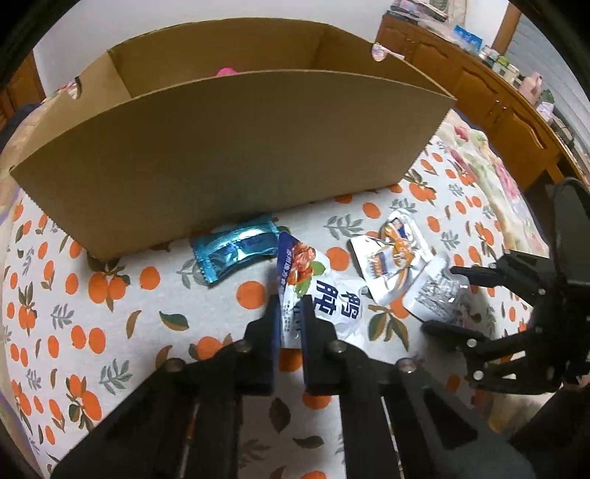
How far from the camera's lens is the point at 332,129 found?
12.1 cm

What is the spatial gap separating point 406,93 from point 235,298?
0.182 meters

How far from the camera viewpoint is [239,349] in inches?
3.06

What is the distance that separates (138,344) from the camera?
12.5 cm

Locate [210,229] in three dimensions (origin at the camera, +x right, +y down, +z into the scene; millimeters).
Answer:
(-67, -12, 175)

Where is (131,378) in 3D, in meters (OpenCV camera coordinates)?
(-0.117, 0.098, 0.112)

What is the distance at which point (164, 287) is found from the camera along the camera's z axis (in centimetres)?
14.9

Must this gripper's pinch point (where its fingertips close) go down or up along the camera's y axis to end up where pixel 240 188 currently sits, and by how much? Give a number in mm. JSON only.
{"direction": "up", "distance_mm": 71}

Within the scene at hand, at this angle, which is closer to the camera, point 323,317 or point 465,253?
point 323,317

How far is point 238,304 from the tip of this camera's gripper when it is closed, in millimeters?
45

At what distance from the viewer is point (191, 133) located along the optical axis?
88 mm

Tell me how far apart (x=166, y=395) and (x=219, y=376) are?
0.067 feet

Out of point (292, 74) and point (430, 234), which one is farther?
point (430, 234)

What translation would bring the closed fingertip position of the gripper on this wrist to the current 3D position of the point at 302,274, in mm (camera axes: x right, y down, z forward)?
(6, -17, 5)

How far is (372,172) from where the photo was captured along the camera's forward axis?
188 mm

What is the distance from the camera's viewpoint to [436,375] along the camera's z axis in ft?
0.478

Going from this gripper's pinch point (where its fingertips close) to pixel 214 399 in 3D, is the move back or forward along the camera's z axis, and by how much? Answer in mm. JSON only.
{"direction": "back", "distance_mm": 78}

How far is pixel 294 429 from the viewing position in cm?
11.8

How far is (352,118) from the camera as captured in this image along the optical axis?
0.382 feet

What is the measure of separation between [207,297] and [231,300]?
0.018 metres

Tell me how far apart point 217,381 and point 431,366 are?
181mm

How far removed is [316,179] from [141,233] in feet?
0.449

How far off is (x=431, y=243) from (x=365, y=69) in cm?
21.4

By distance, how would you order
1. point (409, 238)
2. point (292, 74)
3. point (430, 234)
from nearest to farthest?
point (292, 74)
point (409, 238)
point (430, 234)

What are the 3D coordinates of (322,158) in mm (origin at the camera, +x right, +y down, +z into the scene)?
(20, -59, 145)

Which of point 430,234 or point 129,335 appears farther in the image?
point 430,234

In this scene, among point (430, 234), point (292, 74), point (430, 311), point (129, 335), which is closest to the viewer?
point (292, 74)
